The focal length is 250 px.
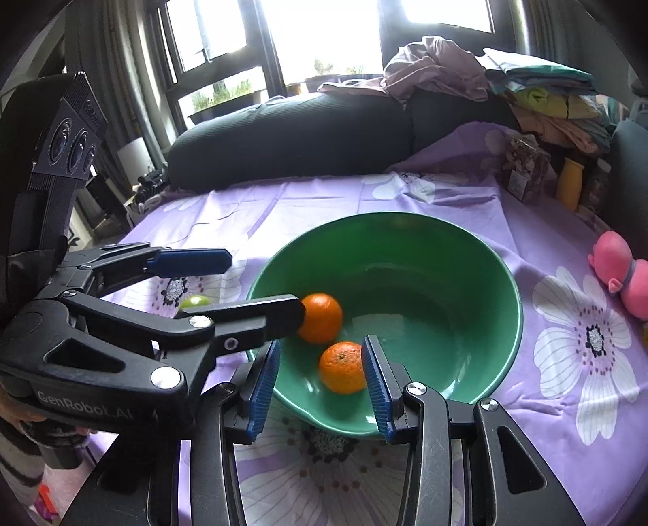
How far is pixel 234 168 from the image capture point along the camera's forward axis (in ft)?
1.964

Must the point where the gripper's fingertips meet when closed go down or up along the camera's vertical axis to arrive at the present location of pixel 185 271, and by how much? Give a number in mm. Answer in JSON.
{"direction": "up", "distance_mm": 41}

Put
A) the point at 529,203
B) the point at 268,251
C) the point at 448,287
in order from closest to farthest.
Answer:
the point at 448,287, the point at 268,251, the point at 529,203

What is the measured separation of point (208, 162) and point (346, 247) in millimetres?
588

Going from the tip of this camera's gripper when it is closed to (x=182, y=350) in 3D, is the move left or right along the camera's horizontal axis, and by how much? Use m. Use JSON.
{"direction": "left", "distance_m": 0.042}

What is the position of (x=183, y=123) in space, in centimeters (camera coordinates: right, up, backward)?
(-83.3, 92.7, -110.8)

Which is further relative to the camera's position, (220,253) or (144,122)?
(144,122)

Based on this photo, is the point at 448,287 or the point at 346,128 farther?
the point at 346,128

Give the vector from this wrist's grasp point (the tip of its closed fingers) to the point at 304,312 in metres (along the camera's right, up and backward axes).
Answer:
(-0.009, 0.022, 0.024)

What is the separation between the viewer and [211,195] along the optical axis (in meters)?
0.551

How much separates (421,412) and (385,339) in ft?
0.506

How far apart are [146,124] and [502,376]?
5.061 ft

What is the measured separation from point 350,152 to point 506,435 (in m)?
0.576

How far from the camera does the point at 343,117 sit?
48.7 centimetres

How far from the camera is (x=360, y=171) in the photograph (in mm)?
532

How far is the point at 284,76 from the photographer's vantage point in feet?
3.032

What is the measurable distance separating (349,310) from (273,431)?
0.138 meters

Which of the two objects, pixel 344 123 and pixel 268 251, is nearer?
pixel 268 251

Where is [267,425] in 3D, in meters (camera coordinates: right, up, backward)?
(-0.037, -0.100, -0.145)

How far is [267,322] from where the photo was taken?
0.095 meters

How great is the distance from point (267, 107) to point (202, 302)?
1.829 feet

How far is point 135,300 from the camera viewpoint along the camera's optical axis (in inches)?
11.89

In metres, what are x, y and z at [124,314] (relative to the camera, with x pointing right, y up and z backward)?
(-0.064, -0.012, -0.062)

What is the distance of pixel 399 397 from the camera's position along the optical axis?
0.072 metres

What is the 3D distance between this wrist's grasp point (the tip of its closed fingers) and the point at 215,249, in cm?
9.8

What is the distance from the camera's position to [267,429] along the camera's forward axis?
0.469 ft

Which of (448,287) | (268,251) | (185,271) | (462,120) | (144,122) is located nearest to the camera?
(185,271)
